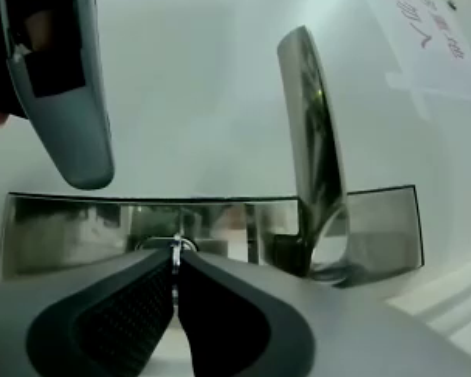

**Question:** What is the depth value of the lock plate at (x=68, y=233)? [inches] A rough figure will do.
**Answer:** ~5 inches

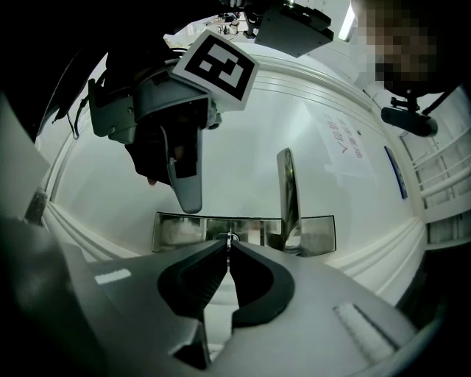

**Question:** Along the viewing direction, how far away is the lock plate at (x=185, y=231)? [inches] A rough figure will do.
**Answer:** ~6 inches

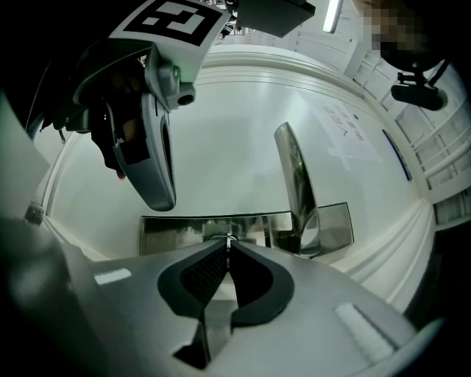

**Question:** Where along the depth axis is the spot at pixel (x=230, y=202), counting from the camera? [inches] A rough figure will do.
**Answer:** ~6 inches

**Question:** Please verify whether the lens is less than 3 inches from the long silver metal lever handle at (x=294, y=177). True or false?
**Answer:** False

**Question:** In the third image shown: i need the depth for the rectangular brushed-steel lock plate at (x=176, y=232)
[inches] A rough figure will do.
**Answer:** ~5 inches

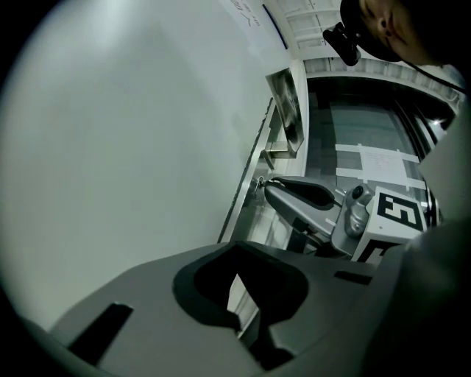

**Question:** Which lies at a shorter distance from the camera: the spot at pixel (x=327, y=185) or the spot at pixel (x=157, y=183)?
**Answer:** The spot at pixel (x=157, y=183)

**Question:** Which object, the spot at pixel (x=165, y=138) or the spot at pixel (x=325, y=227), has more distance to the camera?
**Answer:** The spot at pixel (x=325, y=227)

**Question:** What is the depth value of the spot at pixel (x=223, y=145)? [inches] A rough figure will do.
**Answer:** ~5 inches

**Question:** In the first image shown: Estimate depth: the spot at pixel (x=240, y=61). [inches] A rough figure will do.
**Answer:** ~7 inches

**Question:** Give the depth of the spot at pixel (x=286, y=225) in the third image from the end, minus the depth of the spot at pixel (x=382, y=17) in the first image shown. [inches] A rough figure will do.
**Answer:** -4 inches

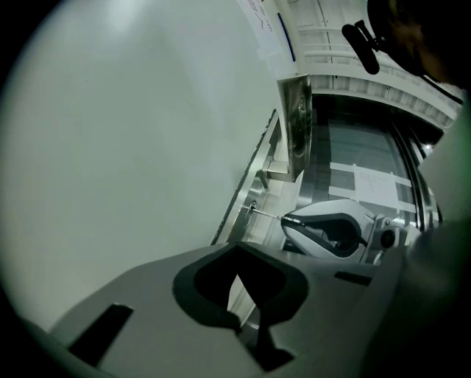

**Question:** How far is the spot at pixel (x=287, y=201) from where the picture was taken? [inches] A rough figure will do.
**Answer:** ~9 inches

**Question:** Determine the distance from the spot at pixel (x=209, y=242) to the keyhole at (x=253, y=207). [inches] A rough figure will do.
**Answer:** ~3 inches

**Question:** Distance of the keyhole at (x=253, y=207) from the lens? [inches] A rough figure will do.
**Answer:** ~6 inches

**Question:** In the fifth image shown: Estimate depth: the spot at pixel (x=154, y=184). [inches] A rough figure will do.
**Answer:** ~2 inches

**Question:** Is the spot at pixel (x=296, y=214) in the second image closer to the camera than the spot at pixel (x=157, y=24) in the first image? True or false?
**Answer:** True

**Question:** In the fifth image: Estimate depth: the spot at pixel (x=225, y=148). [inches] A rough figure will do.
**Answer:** ~4 inches

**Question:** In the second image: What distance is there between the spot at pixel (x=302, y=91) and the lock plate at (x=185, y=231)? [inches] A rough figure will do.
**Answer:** ~24 inches

